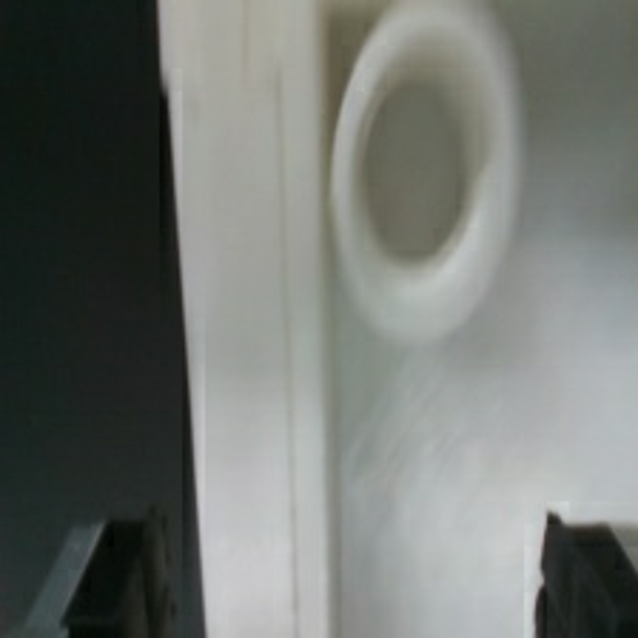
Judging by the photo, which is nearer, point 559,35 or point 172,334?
point 559,35

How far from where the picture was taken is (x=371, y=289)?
0.103 meters

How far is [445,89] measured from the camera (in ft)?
0.319

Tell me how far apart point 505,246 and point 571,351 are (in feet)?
0.067

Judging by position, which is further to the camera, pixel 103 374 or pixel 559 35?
pixel 103 374

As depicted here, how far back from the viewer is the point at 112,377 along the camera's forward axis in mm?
115

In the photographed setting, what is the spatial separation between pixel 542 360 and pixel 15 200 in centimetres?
12.8

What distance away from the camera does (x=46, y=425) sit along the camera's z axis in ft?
0.392

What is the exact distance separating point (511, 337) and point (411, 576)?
1.63 inches

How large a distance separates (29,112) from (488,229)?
10.9 cm

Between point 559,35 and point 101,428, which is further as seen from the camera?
point 101,428

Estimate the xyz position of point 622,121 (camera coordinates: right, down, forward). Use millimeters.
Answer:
(62, -23, 94)

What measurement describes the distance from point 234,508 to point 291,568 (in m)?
0.013

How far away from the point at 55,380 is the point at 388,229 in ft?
0.289

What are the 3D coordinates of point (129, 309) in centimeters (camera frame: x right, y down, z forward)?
(-4.8, -0.1, 11.3)

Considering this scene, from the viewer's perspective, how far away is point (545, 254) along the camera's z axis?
99 millimetres

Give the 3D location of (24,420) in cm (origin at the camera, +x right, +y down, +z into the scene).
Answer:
(-7.9, 1.6, 12.0)

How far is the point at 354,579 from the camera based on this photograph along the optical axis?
11.5 cm

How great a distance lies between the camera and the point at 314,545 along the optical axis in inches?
3.52

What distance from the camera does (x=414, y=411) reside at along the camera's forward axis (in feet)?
0.353

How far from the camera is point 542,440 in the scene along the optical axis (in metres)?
0.106
